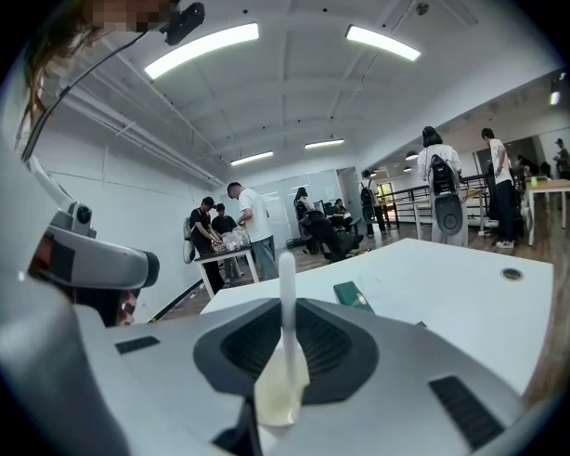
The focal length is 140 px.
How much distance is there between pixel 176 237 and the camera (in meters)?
2.558

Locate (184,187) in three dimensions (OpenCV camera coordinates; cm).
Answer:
(-256.8, -104.8, 305.4)

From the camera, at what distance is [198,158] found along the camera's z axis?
349.8cm

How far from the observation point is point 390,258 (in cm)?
45.4

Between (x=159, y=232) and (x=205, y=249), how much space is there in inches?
41.91

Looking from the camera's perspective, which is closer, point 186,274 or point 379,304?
point 379,304

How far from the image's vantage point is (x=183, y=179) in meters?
3.049

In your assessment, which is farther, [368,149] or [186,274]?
[368,149]

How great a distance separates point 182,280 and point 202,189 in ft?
9.066

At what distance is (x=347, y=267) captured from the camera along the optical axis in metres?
0.497

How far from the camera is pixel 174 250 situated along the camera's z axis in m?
2.427

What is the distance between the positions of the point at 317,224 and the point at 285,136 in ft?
12.489

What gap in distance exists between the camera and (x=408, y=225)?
332.2 cm

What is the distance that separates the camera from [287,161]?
15.186ft

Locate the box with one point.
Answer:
(354, 293)

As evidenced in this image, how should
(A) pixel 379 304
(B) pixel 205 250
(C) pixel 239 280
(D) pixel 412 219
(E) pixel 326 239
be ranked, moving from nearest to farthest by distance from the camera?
1. (A) pixel 379 304
2. (E) pixel 326 239
3. (B) pixel 205 250
4. (C) pixel 239 280
5. (D) pixel 412 219

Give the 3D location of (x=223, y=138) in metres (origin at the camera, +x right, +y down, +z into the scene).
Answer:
(-1.765, -2.562, 3.437)

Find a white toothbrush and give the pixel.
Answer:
[287, 266]

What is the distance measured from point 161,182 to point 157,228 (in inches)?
40.03
